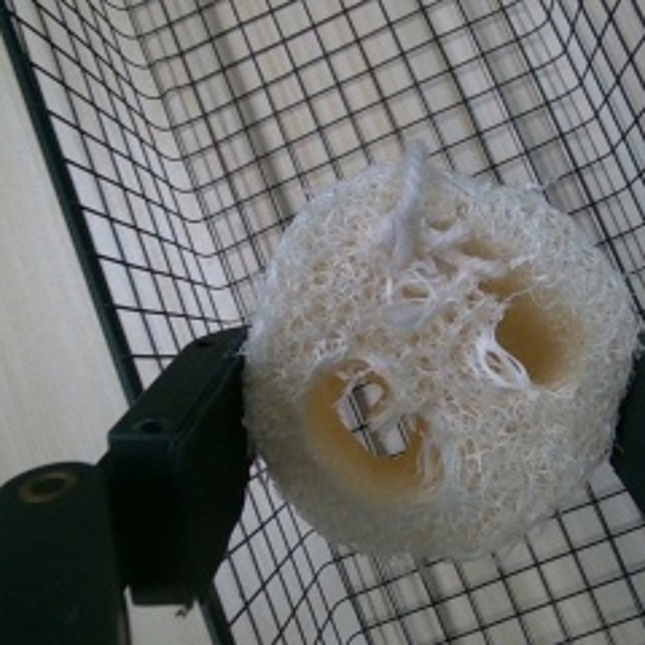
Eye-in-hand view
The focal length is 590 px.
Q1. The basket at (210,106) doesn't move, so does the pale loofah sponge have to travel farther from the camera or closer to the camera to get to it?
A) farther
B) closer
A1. A

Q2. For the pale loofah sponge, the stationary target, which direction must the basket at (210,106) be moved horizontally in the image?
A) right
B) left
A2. A

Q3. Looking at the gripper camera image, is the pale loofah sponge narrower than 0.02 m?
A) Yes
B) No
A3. B

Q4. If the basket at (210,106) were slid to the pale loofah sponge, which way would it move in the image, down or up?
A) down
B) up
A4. A

